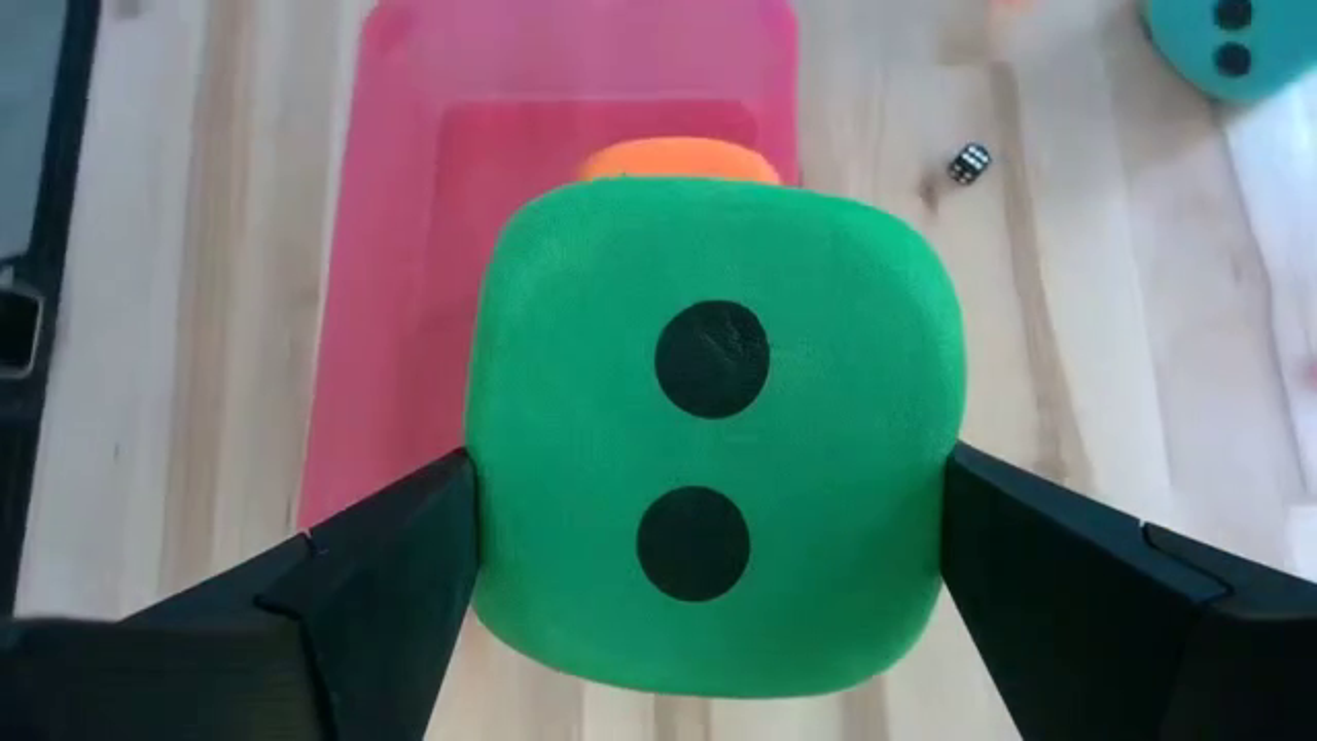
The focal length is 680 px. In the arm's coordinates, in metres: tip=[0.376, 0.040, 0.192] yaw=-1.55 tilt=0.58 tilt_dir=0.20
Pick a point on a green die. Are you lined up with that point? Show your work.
Green die: at (715, 404)
Spot straight below the gripper: (719, 481)
Offset right in the image ≈ 0.000 m
Offset up in the image ≈ 0.010 m
Image right, in the arm's axes = (cos(yaw), sin(yaw)) = (cos(-1.55), sin(-1.55)) = (0.021, -1.000)
Image up, in the arm's axes = (-sin(yaw), cos(yaw)) = (1.000, 0.021)
Move = offset right * image right + offset up * image up = 0.000 * (0.021, -1.000) + 0.010 * (1.000, 0.021) = (0.010, 0.000) m
Target = tip + move = (0.376, 0.040) + (0.010, 0.000) = (0.386, 0.040) m
Distance to move = sqrt(0.010^2 + 0.000^2) = 0.010 m
Lined up (within 0.02 m)? 0.010 < 0.02, so yes
